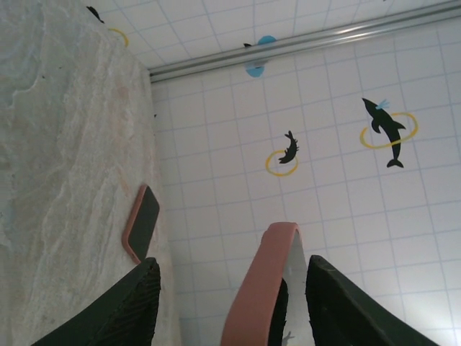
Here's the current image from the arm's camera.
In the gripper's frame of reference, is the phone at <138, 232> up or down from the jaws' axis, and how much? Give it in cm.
down 25.1 centimeters

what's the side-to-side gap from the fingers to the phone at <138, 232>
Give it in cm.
left 16.6 centimeters

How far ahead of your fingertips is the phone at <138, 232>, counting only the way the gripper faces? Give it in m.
0.329 meters

